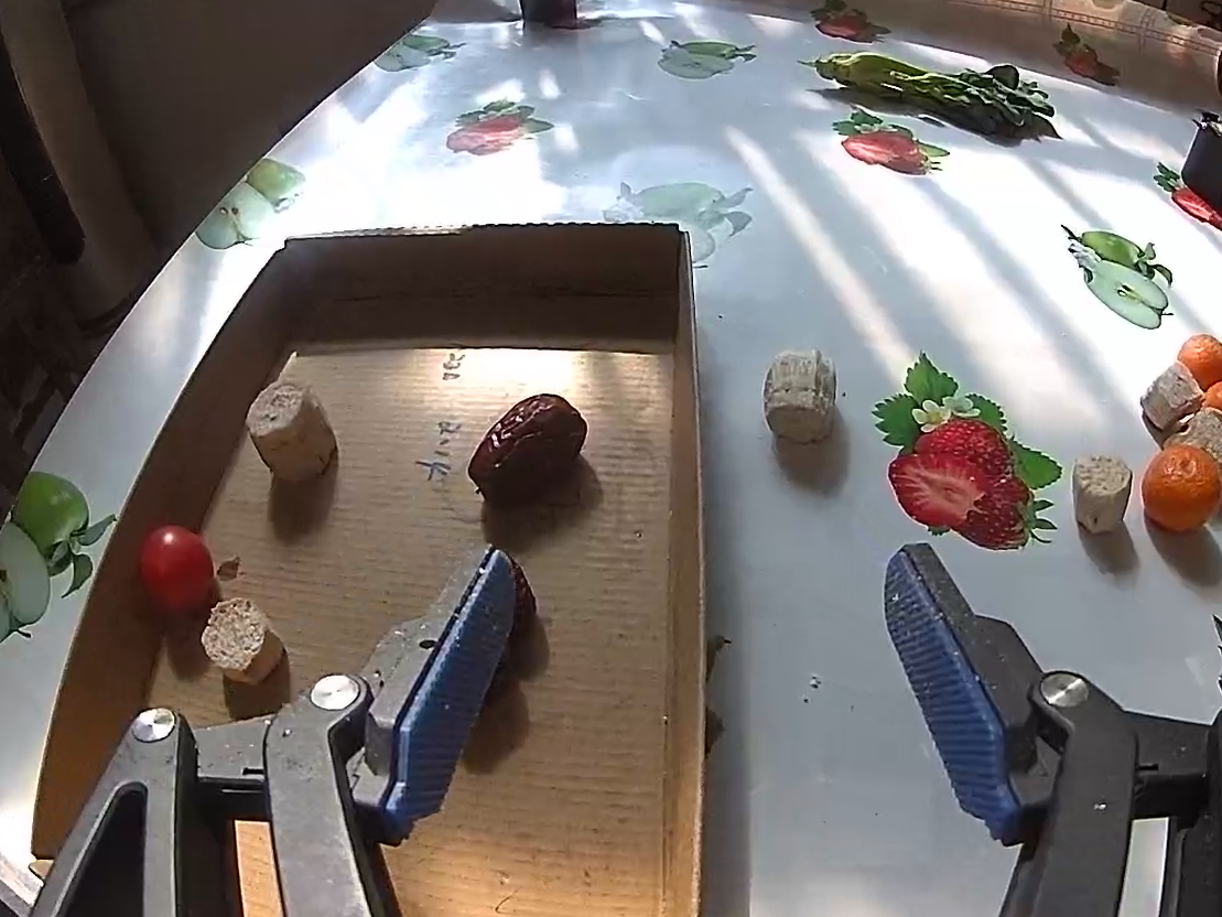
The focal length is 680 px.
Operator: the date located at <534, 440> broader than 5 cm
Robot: No.
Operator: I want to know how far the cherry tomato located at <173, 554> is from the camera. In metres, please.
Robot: 0.179 m.
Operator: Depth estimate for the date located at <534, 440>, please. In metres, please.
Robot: 0.224 m.
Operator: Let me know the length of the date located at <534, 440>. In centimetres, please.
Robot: 4.4 cm.
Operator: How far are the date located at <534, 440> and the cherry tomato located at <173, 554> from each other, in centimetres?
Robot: 14.3 cm.
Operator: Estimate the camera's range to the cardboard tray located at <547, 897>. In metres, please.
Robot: 0.142 m.
